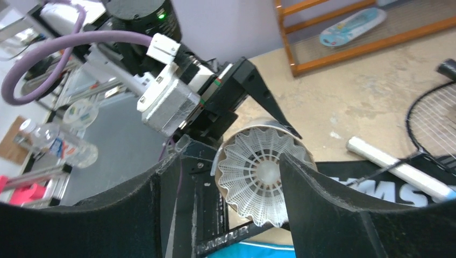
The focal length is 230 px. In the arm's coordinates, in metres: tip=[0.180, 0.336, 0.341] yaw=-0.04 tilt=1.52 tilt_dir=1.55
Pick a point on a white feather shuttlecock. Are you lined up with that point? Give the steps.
White feather shuttlecock: at (249, 179)
Where the gripper would land if lowered vertically: (237, 166)
Error right in the image ~ 0.006 m
Error up in the image ~ -0.007 m
Image right, in the arm's axes = (cos(yaw), sin(yaw)) = (cos(-0.04), sin(-0.04)) = (0.999, -0.040)
Image up, in the arm's axes = (-sin(yaw), cos(yaw)) = (0.040, 0.999)
Move = error right * image right + error up * image up = 0.006 * (0.999, -0.040) + (-0.007) * (0.040, 0.999) = (0.006, -0.007) m
Goal = tip + move = (0.180, 0.336) + (0.006, -0.007) = (0.186, 0.329) m
Length of the move = sqrt(0.006**2 + (-0.007)**2) = 0.009 m
Lined up (within 0.02 m)? 0.009 < 0.02, so yes
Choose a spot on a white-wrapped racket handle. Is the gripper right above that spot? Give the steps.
White-wrapped racket handle: at (406, 172)
Where the gripper would land if lowered vertically: (237, 166)
Error right in the image ~ 0.186 m
Error up in the image ~ 0.092 m, after correcting for the viewing angle (in raw pixels, the point is below the landing spot)
Image right, in the arm's axes = (cos(yaw), sin(yaw)) = (cos(-0.04), sin(-0.04)) = (0.999, -0.040)
Image up, in the arm's axes = (-sin(yaw), cos(yaw)) = (0.040, 0.999)
Move = error right * image right + error up * image up = 0.186 * (0.999, -0.040) + 0.092 * (0.040, 0.999) = (0.189, 0.084) m
Goal = tip + move = (0.180, 0.336) + (0.189, 0.084) = (0.369, 0.420) m
Length of the move = sqrt(0.189**2 + 0.084**2) = 0.207 m
Lined up (within 0.02 m)? 0.207 >= 0.02, so no
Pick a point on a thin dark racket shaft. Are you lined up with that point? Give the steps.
Thin dark racket shaft: at (418, 153)
Where the gripper would land if lowered vertically: (237, 166)
Error right in the image ~ 0.212 m
Error up in the image ~ 0.119 m
Image right, in the arm's axes = (cos(yaw), sin(yaw)) = (cos(-0.04), sin(-0.04)) = (0.999, -0.040)
Image up, in the arm's axes = (-sin(yaw), cos(yaw)) = (0.040, 0.999)
Move = error right * image right + error up * image up = 0.212 * (0.999, -0.040) + 0.119 * (0.040, 0.999) = (0.217, 0.110) m
Goal = tip + move = (0.180, 0.336) + (0.217, 0.110) = (0.397, 0.446) m
Length of the move = sqrt(0.217**2 + 0.110**2) = 0.243 m
Lined up (within 0.02 m)? 0.243 >= 0.02, so no
